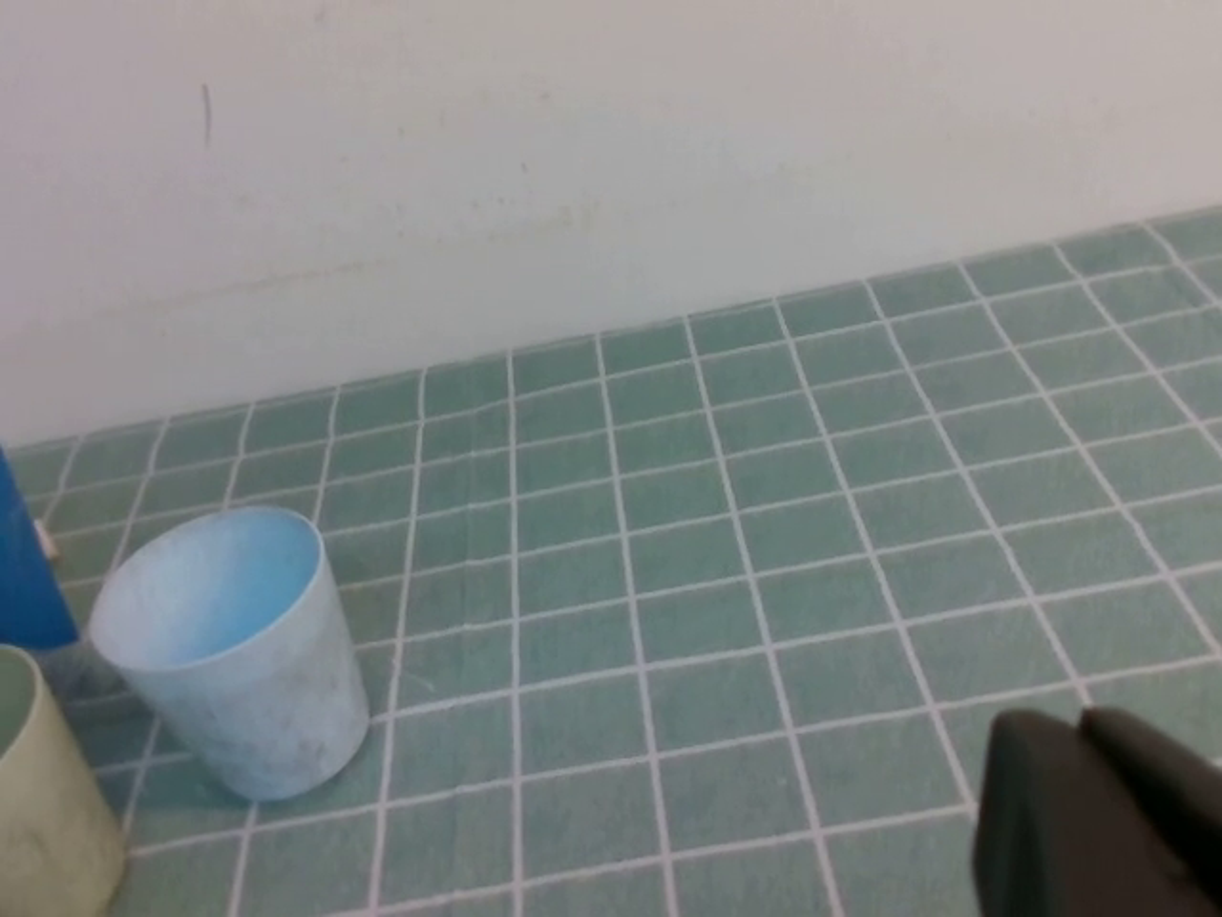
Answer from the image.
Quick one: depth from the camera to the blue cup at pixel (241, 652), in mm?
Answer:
349
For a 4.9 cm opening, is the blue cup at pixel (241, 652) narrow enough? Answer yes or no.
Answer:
no
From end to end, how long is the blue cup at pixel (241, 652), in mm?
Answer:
100
